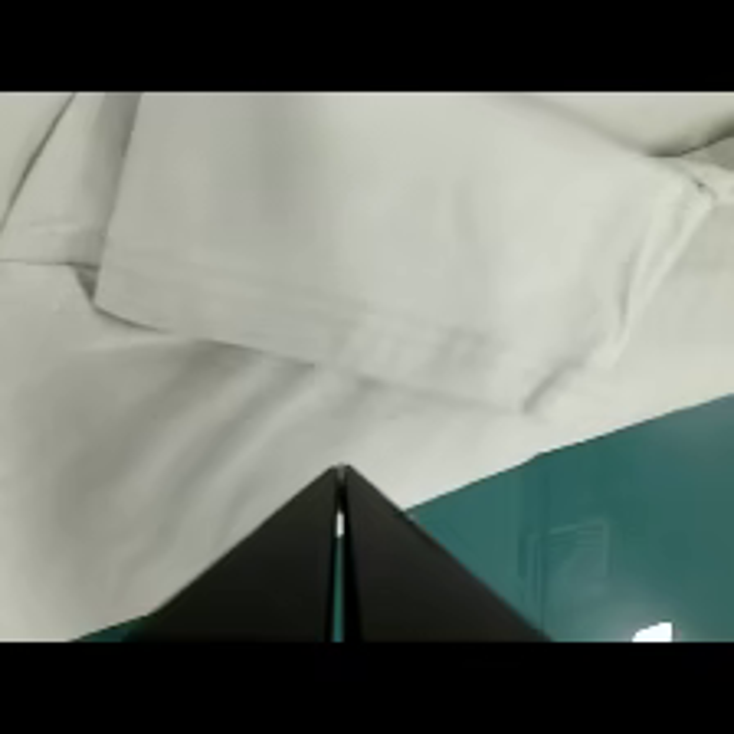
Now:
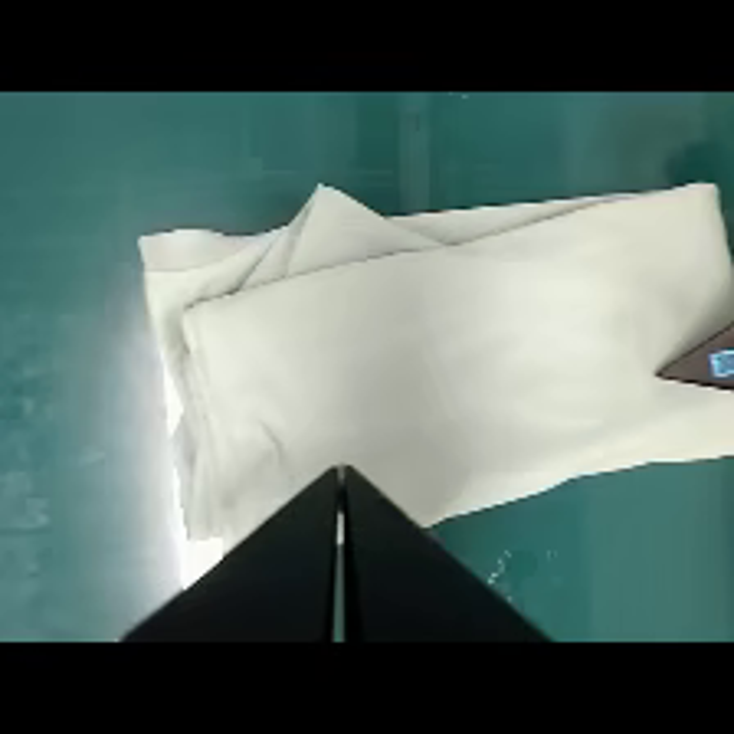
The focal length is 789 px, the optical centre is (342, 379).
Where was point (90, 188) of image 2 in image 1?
out of view
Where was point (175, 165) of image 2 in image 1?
out of view
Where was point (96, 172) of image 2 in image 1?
out of view
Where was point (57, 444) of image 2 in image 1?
out of view
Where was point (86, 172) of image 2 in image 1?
out of view
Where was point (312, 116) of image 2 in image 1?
out of view
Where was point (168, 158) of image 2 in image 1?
out of view
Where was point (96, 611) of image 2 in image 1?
out of view
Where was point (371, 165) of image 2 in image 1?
out of view
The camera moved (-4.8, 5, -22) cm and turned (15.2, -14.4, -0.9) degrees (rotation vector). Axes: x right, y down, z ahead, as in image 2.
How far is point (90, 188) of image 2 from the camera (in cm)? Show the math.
Same point in image 1: out of view, so can't triangulate
Estimated depth ≈ 46.3 cm
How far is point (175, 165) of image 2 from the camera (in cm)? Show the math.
Same point in image 1: out of view, so can't triangulate
Estimated depth ≈ 46.5 cm
